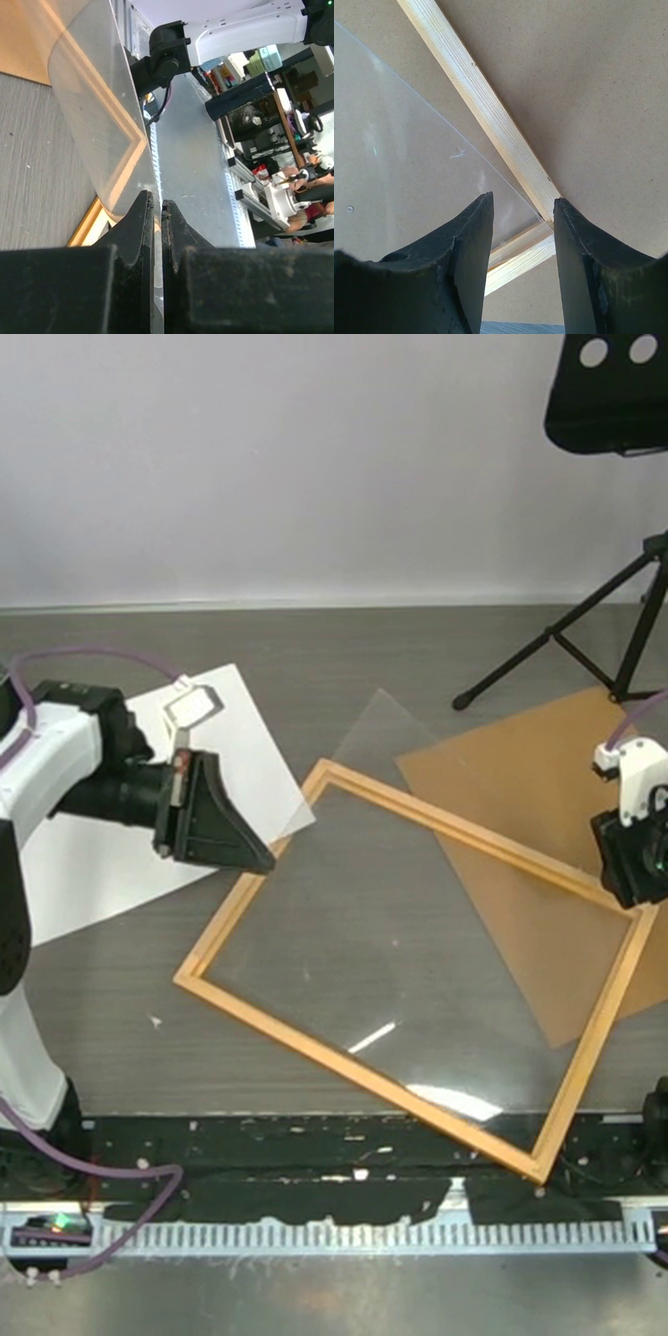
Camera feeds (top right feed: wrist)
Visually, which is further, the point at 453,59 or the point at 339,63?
the point at 339,63

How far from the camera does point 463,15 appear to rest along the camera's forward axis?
0.197m

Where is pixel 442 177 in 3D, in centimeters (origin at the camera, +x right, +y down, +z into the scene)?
(-4.1, 0.7, 22.0)

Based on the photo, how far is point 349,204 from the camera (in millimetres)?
229

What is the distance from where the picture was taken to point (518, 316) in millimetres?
243

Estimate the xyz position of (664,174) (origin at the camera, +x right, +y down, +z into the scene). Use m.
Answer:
(0.121, 0.006, 0.211)

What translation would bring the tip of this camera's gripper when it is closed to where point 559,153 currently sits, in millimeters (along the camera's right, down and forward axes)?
(32, -27, 63)

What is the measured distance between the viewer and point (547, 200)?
0.647 feet

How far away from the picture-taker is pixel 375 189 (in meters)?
0.225

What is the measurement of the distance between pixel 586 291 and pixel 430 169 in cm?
17.1

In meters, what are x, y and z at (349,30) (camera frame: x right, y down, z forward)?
(-0.098, -0.088, 0.203)

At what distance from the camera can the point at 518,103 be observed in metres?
0.207

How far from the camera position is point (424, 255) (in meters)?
0.077

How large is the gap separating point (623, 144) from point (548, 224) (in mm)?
78

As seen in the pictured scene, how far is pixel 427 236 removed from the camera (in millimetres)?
96

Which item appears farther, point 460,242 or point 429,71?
point 429,71

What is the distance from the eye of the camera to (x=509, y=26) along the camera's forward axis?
7.75 inches

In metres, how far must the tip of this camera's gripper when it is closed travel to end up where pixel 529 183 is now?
0.048

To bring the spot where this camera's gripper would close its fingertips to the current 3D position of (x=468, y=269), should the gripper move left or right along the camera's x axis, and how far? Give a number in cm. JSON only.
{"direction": "left", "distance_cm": 2.0}

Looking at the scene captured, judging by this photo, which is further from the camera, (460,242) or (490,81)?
(490,81)

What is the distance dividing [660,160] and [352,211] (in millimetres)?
229

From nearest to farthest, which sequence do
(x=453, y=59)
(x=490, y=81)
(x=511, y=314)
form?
(x=453, y=59) → (x=490, y=81) → (x=511, y=314)

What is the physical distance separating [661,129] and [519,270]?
0.466 ft

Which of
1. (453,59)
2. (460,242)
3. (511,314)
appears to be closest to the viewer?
(460,242)

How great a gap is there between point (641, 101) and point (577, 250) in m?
0.159

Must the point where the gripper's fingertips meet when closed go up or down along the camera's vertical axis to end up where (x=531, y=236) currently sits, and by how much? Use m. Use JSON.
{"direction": "down", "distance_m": 0.033}

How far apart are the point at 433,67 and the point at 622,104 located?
131 millimetres
